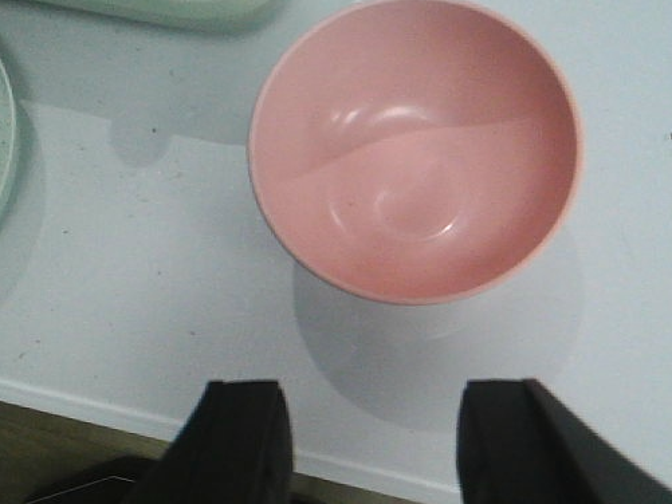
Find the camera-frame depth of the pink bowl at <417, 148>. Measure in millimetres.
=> 316 millimetres
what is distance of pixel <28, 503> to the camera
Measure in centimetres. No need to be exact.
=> 93 centimetres
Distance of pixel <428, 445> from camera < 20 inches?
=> yep
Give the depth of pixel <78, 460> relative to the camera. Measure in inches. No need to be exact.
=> 40 inches
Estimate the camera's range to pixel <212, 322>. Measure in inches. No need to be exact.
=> 12 inches
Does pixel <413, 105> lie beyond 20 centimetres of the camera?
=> yep
